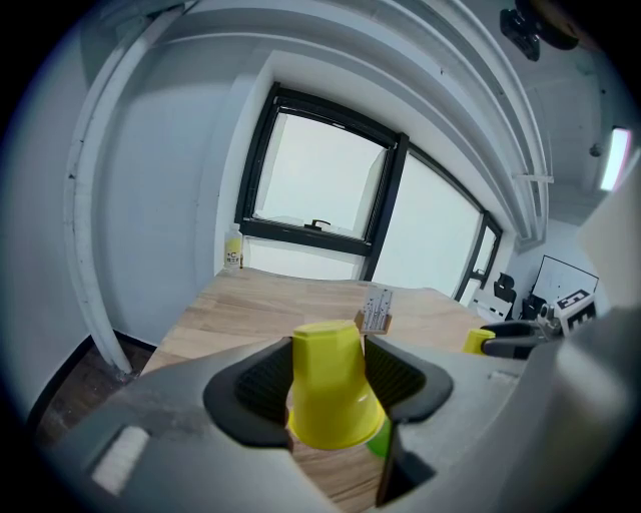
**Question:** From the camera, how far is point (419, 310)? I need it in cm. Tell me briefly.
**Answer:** I'd estimate 62 centimetres.

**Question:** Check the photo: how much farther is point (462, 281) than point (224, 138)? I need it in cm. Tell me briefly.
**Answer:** Point (462, 281) is 121 centimetres farther back.

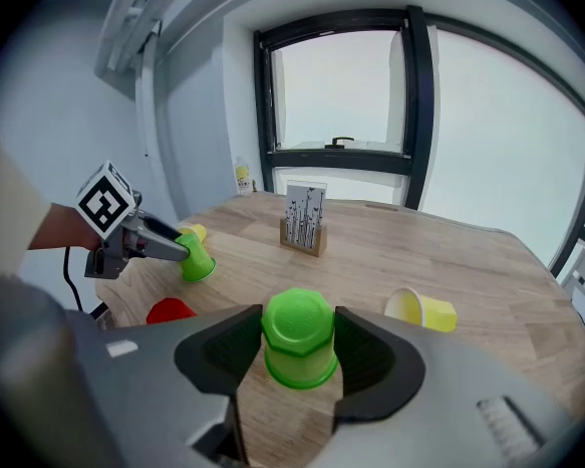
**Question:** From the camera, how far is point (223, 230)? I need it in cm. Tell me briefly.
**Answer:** I'd estimate 43 centimetres.

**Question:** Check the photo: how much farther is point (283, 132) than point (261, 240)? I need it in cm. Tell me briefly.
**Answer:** Point (283, 132) is 52 centimetres farther back.

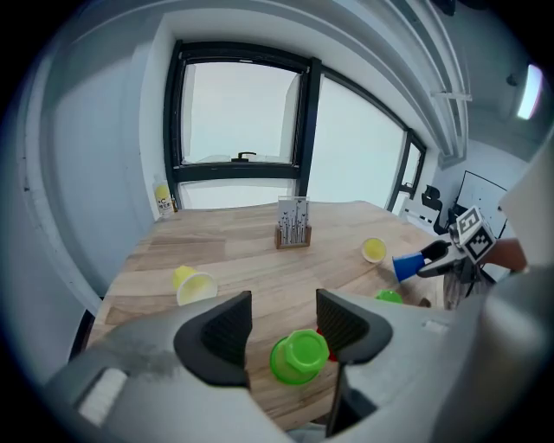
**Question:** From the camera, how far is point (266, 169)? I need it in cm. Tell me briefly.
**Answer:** I'd estimate 87 centimetres.

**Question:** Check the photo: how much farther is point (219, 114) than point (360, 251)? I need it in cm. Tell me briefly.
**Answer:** Point (219, 114) is 27 centimetres farther back.

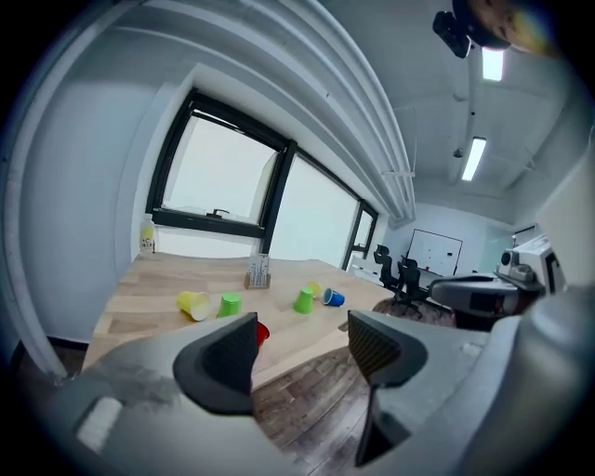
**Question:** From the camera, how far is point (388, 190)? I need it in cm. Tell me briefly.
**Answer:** I'd estimate 202 centimetres.

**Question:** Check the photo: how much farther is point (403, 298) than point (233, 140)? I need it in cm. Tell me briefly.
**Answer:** Point (403, 298) is 127 centimetres farther back.

